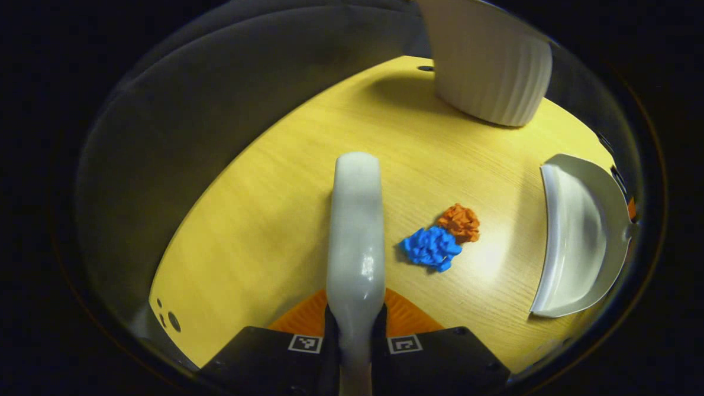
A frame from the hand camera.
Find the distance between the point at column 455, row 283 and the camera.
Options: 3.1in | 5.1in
5.1in
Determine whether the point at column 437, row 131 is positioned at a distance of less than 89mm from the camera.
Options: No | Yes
No
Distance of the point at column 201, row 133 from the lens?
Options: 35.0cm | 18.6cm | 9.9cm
18.6cm
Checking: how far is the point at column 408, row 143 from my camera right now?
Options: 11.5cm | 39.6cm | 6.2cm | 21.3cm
21.3cm
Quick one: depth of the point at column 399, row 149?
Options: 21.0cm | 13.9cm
21.0cm
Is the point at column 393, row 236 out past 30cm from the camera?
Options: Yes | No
No
